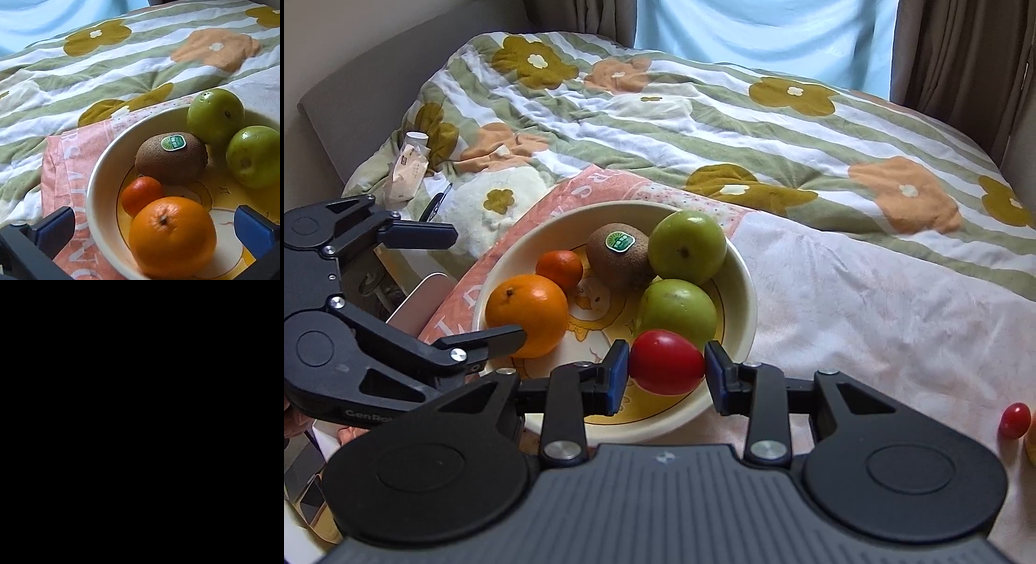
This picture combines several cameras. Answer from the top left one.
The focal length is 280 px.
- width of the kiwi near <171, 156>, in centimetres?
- 6.3 centimetres.
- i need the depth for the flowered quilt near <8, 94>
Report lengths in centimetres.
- 82.8 centimetres.
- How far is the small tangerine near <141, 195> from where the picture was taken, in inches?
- 8.6 inches.
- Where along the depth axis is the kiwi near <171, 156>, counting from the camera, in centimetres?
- 23.8 centimetres.
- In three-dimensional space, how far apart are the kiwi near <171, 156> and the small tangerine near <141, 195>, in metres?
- 0.042 metres.
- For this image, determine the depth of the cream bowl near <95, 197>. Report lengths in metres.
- 0.224 metres.
